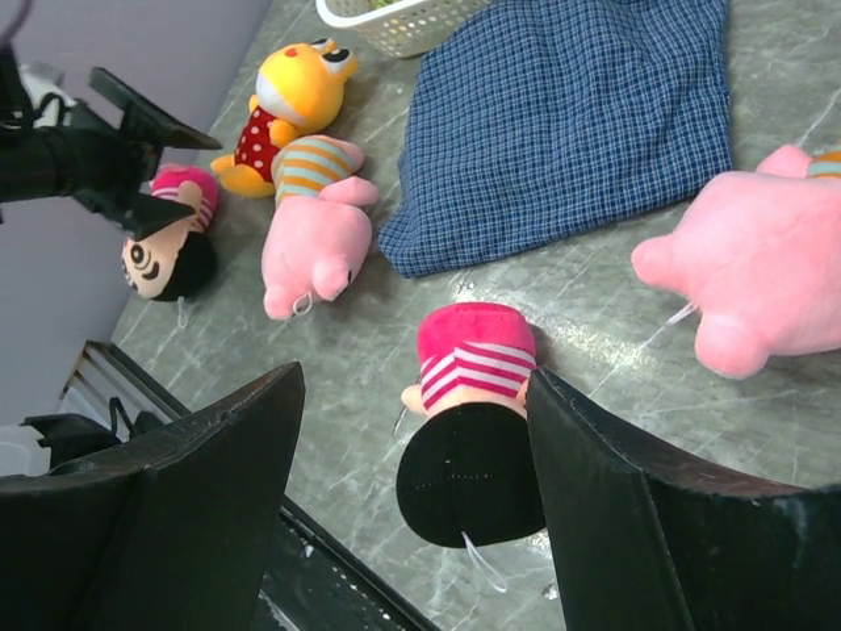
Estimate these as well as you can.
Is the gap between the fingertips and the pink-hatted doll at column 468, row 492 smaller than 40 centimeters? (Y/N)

Y.

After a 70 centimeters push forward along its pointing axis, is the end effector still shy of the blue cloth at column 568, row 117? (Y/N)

N.

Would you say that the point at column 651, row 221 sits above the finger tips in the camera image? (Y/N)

Y.

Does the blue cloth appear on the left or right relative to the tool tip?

Right.

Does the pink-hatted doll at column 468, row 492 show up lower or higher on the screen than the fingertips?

Lower.

